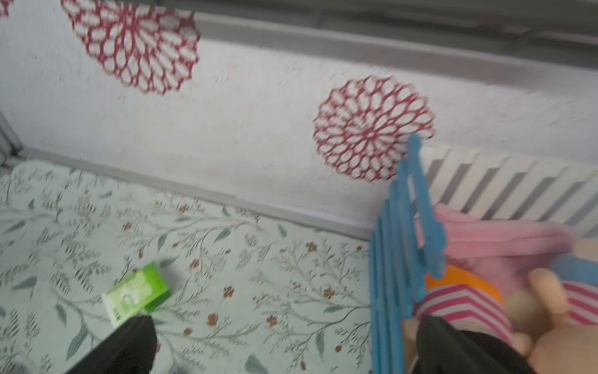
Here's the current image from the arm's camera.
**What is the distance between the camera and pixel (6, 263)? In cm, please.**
43.5 cm

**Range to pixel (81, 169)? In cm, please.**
56.8 cm

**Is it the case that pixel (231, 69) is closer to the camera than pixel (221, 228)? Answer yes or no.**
yes

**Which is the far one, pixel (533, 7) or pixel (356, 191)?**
pixel (356, 191)

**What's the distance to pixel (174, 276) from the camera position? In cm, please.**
44.6 cm

